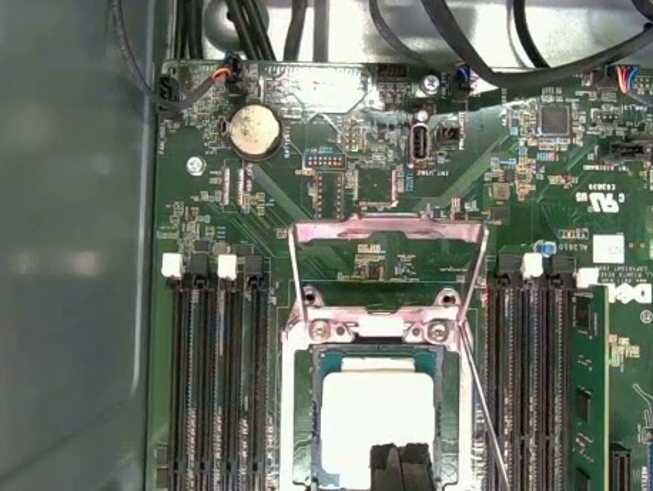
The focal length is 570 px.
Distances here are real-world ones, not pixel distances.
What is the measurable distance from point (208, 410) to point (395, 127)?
0.445 feet

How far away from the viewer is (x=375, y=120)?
0.23 m

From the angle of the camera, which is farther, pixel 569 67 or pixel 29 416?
pixel 569 67

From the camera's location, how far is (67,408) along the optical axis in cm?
17.2

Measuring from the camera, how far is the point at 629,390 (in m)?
0.22

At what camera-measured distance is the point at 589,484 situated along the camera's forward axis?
202 millimetres

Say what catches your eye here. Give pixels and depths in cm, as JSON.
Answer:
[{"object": "chip", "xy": [375, 407], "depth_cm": 21.9}, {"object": "coin battery", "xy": [255, 129], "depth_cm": 22.7}, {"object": "green board", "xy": [341, 191], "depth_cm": 23.1}, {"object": "hinged cover plate", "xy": [389, 230], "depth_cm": 22.9}]

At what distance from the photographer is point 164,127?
0.771ft

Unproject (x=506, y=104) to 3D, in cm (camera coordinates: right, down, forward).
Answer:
(7.5, -5.9, 23.0)

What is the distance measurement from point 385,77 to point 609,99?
0.312ft

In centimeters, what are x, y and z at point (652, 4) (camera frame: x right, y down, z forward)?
(13.0, -9.6, 21.4)

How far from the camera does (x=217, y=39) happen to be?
252mm

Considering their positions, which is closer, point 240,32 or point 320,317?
point 320,317

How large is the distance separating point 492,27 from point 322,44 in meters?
0.08

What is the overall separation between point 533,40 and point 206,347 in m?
0.19

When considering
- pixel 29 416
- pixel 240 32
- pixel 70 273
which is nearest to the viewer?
pixel 29 416

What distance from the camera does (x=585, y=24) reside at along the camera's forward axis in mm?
243

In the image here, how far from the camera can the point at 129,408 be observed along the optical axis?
0.22m
